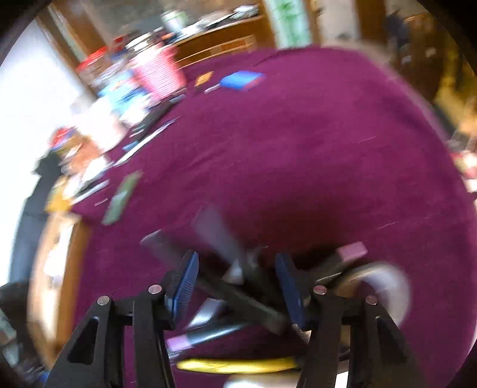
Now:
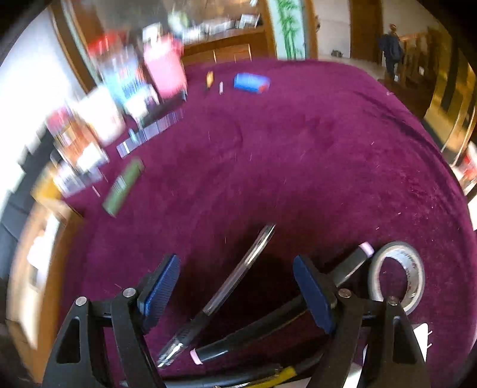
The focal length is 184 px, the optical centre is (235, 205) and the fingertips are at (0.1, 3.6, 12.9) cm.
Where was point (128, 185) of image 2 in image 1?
[128, 192]
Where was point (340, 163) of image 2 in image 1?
[330, 162]
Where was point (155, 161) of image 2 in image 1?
[151, 167]
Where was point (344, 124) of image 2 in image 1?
[337, 119]
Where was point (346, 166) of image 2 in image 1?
[336, 166]
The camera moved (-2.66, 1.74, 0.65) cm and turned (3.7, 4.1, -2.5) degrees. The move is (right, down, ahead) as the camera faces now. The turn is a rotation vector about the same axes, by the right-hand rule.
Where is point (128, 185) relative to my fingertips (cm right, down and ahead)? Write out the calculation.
Same point in image 1: (128, 192)
Lens distortion: too large to triangulate
Depth by eye ≈ 20.1 cm
Right of the camera ≈ -13.4 cm
Down from the camera ≈ -2.6 cm
From the fingertips = (right, down, depth) - fingertips = (-13.4, -2.6, 20.1) - (0.1, 3.6, 12.9) = (-13.5, -6.2, 7.2) cm
Between the fingers? no
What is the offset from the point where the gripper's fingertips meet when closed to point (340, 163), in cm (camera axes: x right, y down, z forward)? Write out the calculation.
Same point in image 1: (330, 162)
Lens distortion: too large to triangulate
Depth by eye ≈ 16.8 cm
Right of the camera ≈ 11.1 cm
Down from the camera ≈ -4.5 cm
From the fingertips = (right, down, depth) - fingertips = (11.1, -4.5, 16.8) - (0.1, 3.6, 12.9) = (11.0, -8.1, 3.9) cm
Between the fingers? no
